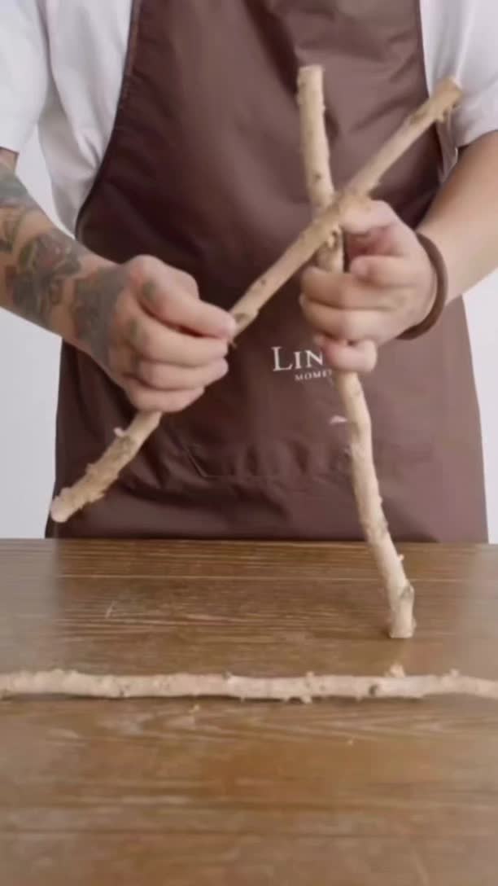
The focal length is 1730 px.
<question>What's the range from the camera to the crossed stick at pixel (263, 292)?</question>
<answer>1.18 m.</answer>
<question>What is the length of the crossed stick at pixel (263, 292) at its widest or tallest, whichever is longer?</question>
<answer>0.39 m.</answer>
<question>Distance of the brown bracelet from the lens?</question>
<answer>1.25 m.</answer>
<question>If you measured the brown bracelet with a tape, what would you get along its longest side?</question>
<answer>0.07 m.</answer>
